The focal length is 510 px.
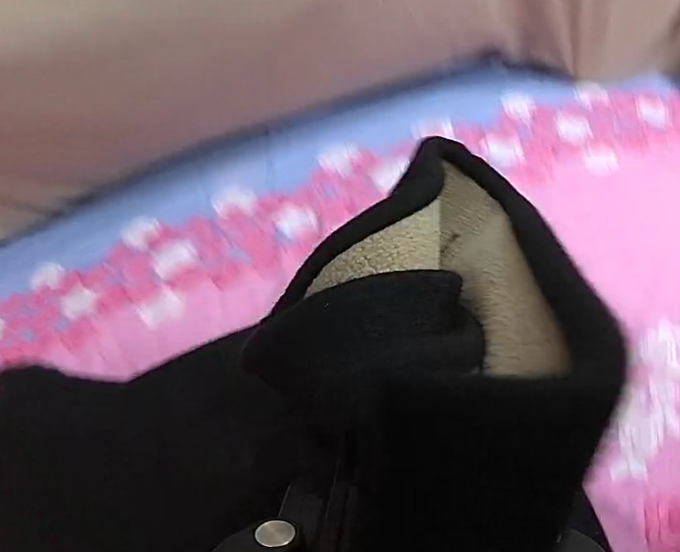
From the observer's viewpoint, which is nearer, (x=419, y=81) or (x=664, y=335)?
(x=664, y=335)

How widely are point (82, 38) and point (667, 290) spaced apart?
45.5 centimetres

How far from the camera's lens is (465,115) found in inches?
19.40

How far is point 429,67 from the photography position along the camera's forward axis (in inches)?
19.65

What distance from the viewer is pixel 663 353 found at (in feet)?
0.842

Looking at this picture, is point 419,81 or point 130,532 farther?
point 419,81

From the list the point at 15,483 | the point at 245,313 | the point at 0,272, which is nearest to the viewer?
the point at 15,483

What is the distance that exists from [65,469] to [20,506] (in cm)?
4.2

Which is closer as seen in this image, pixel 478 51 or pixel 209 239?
pixel 209 239

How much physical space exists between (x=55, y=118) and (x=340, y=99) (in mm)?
277

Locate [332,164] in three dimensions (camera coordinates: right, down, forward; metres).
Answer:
(-0.008, -0.102, 0.467)

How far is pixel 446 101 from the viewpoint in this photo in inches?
20.18

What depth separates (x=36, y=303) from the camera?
408 millimetres

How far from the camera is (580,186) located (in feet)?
1.293

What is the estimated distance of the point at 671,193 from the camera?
370 millimetres

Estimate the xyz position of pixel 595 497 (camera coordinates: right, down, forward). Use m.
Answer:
(0.118, 0.105, 0.205)

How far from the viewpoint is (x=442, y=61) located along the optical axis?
496 mm

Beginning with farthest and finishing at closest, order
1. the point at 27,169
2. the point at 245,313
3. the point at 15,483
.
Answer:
1. the point at 27,169
2. the point at 245,313
3. the point at 15,483

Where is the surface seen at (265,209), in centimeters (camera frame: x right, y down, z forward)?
(-6.4, -5.7, 43.7)

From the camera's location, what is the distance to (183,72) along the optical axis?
0.386 meters

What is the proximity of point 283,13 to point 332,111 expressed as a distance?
0.159 m

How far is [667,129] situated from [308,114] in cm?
37.6

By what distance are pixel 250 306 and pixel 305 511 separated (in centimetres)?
27.6
